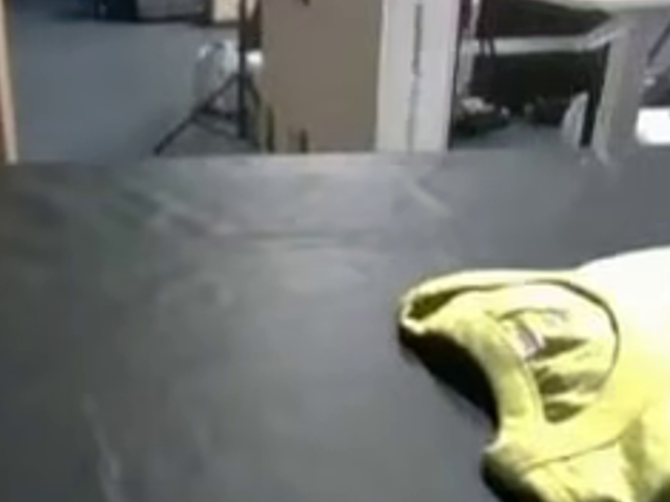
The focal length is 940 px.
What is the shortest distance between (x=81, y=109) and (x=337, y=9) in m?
2.866

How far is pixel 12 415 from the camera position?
0.403m

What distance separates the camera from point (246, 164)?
765 millimetres

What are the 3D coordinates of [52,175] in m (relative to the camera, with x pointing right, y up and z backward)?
(-0.224, 0.061, -0.726)

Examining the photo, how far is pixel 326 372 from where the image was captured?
46.3cm

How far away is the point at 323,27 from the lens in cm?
162.9

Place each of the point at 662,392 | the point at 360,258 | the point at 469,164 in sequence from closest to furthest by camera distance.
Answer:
the point at 662,392 < the point at 360,258 < the point at 469,164

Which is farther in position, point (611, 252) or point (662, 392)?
point (611, 252)

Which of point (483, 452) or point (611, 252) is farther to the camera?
point (611, 252)

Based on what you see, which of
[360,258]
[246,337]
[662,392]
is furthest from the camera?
[360,258]

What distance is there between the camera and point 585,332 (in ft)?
1.446

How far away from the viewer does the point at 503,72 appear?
14.225ft

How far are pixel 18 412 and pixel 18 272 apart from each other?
165 millimetres

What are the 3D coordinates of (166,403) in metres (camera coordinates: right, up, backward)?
(-0.077, -0.070, -0.424)

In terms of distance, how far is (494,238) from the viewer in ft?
2.101

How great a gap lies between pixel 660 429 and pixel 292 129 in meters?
1.562

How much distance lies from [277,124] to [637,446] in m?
1.656

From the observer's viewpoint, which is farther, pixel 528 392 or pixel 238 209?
pixel 238 209

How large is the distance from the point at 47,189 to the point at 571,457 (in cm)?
45.3

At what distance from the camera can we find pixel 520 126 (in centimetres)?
401.1

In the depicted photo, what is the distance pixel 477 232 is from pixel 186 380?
26.6 cm

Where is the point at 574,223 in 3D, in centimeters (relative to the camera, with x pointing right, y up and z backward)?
(15.0, 1.6, -66.8)

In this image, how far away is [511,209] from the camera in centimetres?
68.7
